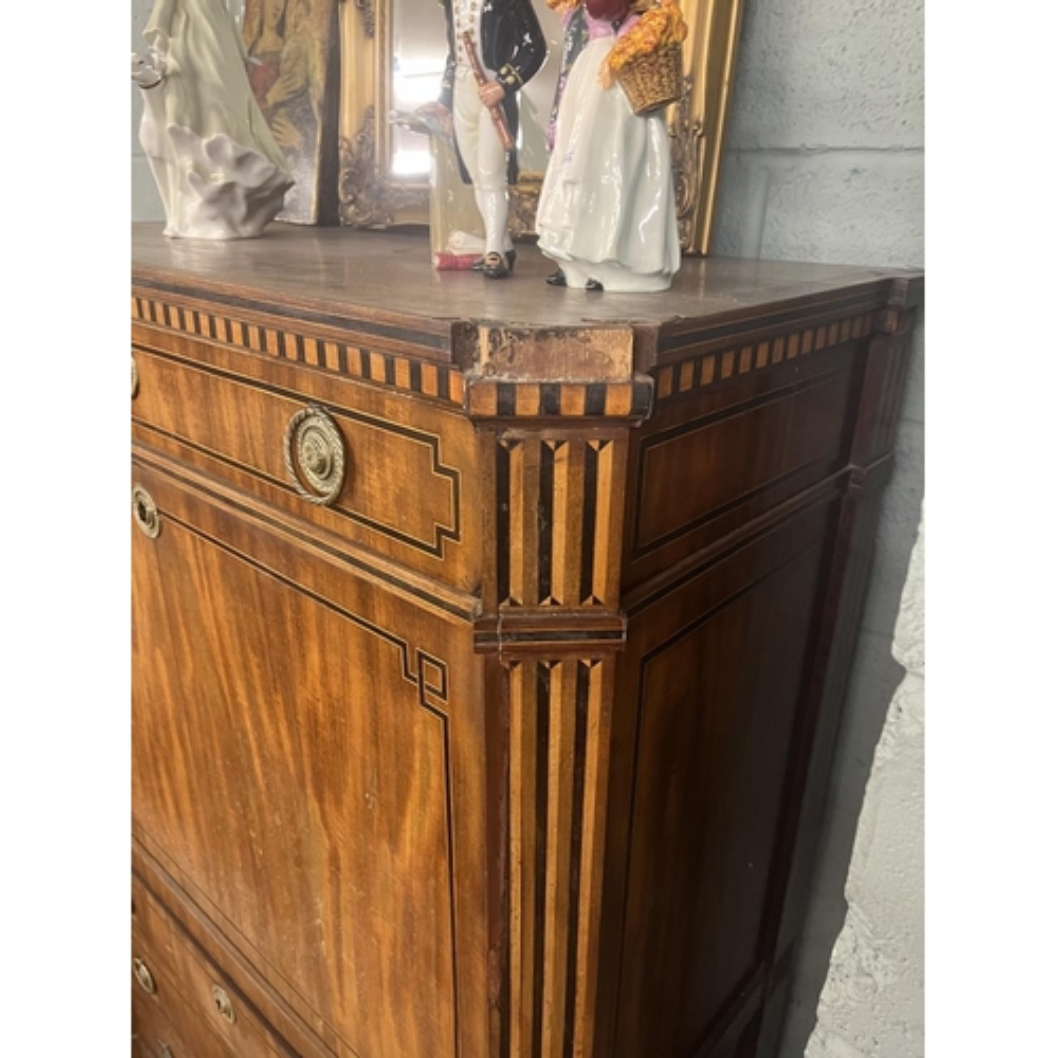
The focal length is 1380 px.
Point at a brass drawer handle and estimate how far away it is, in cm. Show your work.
Pixel: (316, 455)
Endpoints: (307, 409), (324, 506)
Apparent size = √((324 - 307)² + (506 - 409)²) = 98 px
True size ≈ 5.9 cm
Distance from the camera = focal length · true size / apparent size = 1380 · 5.9 / 98 = 83.1 cm
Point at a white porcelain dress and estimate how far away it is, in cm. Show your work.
Pixel: (608, 185)
Endpoints: (589, 17), (621, 290)
Apparent size = √((621 - 589)² + (290 - 17)²) = 275 px
True size ≈ 16.6 cm
Distance from the camera = focal length · true size / apparent size = 1380 · 16.6 / 275 = 83.3 cm
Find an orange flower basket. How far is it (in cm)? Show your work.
Pixel: (652, 79)
Endpoints: (629, 102), (682, 49)
Apparent size = √((682 - 629)² + (102 - 49)²) = 75 px
True size ≈ 4.4 cm
Distance from the camera = focal length · true size / apparent size = 1380 · 4.4 / 75 = 81.0 cm
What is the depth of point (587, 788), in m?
0.81
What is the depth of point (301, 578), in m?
0.88
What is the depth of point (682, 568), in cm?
83.3
